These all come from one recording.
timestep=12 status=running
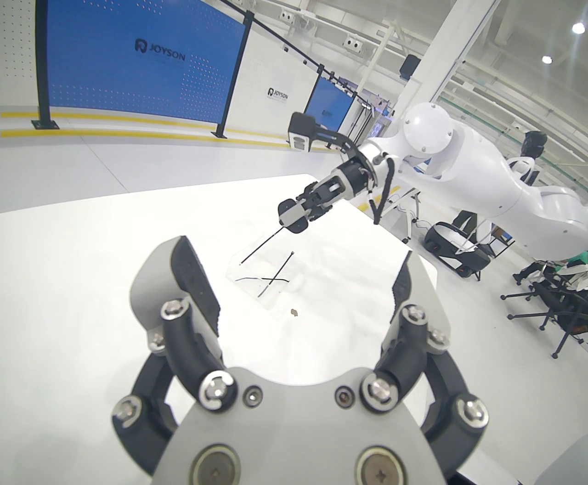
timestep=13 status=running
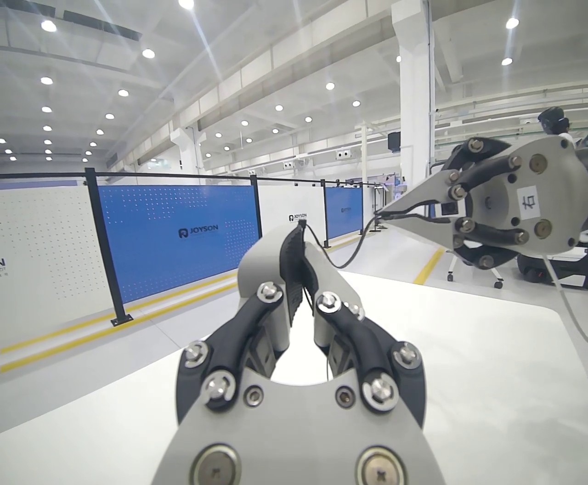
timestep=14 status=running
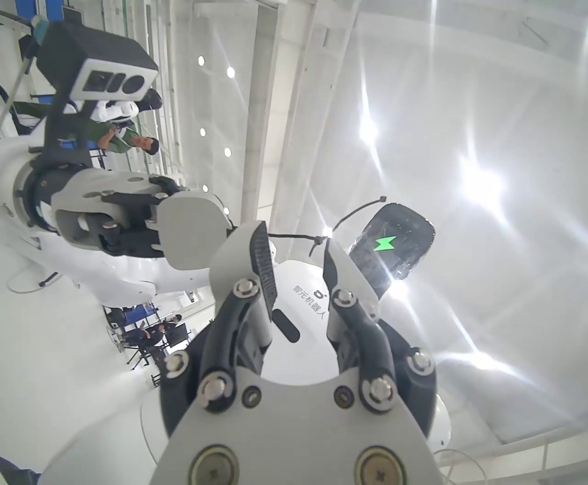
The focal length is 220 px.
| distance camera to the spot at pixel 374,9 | 10.6 feet. |
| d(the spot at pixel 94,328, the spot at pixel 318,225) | 15.2 feet. |
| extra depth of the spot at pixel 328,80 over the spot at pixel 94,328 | 2.9 feet. |
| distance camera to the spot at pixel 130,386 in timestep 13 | 1.1 feet. |
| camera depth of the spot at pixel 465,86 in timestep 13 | 14.5 feet. |
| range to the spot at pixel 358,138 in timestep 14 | 13.5 feet. |
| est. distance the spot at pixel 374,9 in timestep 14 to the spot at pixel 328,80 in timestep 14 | 4.1 feet. |
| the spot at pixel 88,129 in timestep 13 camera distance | 16.7 feet. |
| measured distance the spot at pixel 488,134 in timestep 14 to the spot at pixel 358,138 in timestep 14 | 6.7 feet. |
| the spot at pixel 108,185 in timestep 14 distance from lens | 0.5 feet. |
